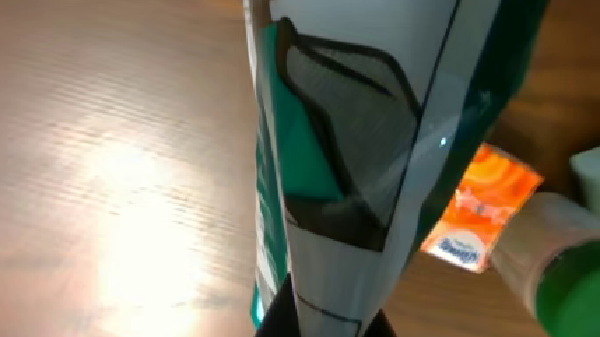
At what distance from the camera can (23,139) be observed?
0.26 meters

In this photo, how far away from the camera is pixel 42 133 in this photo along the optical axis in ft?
0.85

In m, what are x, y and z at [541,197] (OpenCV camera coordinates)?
(0.156, 0.019, 0.286)

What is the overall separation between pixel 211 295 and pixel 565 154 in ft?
0.82

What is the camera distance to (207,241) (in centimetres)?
29.4

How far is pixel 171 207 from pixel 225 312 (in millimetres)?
86

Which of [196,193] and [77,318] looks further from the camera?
[77,318]

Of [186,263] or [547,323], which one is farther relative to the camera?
[186,263]

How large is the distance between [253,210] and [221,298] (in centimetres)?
7.0

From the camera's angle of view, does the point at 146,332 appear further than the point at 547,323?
Yes

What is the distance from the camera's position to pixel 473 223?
0.27m

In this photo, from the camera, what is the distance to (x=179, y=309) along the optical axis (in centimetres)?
31.3

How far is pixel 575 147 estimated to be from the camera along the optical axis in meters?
0.28

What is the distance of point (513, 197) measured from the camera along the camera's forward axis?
0.869ft

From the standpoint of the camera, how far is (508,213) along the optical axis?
0.27 metres

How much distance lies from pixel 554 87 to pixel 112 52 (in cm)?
25.9

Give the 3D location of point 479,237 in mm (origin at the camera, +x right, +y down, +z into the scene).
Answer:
(108, 41, 271)

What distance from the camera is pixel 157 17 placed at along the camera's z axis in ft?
0.79

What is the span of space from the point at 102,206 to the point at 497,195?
0.23 m

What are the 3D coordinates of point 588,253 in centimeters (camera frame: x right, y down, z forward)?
(15.0, 4.4, 23.1)

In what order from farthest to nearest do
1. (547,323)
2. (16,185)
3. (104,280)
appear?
(104,280), (16,185), (547,323)

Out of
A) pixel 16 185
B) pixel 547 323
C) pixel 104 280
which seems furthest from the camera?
pixel 104 280

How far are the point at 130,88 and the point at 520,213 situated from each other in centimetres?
24.5
